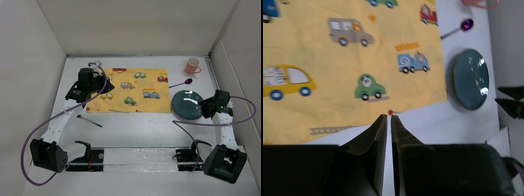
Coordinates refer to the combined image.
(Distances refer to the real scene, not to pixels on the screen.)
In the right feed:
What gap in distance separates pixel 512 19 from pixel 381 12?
22.74 inches

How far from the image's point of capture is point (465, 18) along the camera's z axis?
0.58m

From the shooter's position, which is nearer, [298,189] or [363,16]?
[298,189]

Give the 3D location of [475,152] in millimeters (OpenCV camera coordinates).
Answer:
(17, 11, 33)

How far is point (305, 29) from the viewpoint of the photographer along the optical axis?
29.5cm

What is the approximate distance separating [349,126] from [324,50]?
6.41 inches

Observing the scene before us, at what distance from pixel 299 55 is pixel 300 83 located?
0.173ft

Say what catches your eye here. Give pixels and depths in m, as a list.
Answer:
- spoon (465,25): 0.564 m
- mat (344,62): 0.337 m
- plate (471,80): 0.592 m

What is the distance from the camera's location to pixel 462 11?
1.880 ft

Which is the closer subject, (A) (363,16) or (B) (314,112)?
(B) (314,112)

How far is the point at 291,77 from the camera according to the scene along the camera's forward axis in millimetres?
279

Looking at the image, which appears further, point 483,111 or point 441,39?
point 483,111

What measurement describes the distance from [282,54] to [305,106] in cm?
9.8

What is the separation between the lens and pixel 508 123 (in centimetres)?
73.1

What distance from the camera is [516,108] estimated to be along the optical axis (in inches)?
18.80

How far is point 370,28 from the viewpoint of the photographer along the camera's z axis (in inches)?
14.57

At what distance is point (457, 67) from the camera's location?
0.53 meters

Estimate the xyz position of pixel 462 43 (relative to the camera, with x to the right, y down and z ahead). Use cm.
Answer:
(24.7, -20.4, 57.3)
